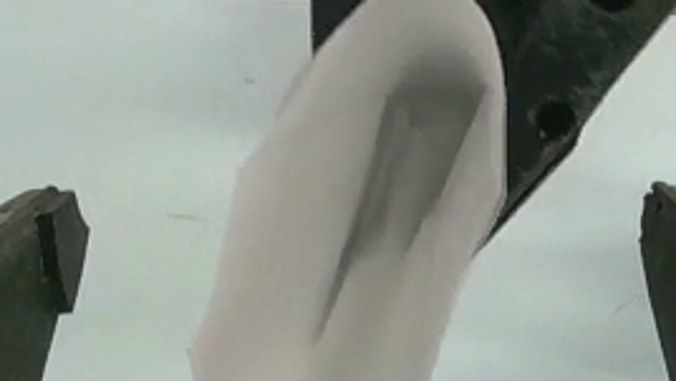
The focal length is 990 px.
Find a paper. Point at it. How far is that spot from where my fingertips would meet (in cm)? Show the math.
Where the fingertips would meet: pixel (352, 210), depth ≈ 14.9 cm
Paper: pixel (281, 351), depth ≈ 17.1 cm
Ahead = object depth - fingertip depth = 17.1 - 14.9 = 2.2 cm
Right of the fingertips ≈ -1.3 cm
Down from the fingertips ≈ 2.7 cm
Straight-line distance = sqrt(ahead^2 + right^2 + down^2) = sqrt(2.2^2 + (-1.3)^2 + 2.7^2) = 3.7 cm
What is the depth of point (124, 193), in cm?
74.2
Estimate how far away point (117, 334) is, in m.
0.654
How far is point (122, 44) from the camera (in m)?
0.862
